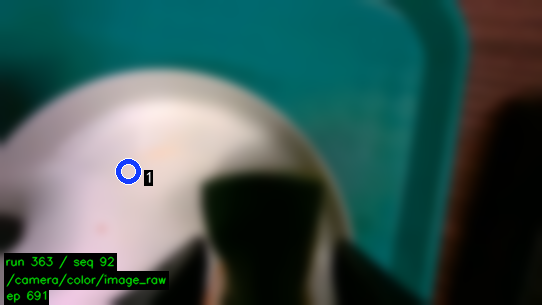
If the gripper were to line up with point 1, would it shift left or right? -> left
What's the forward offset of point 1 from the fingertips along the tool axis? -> 59 mm
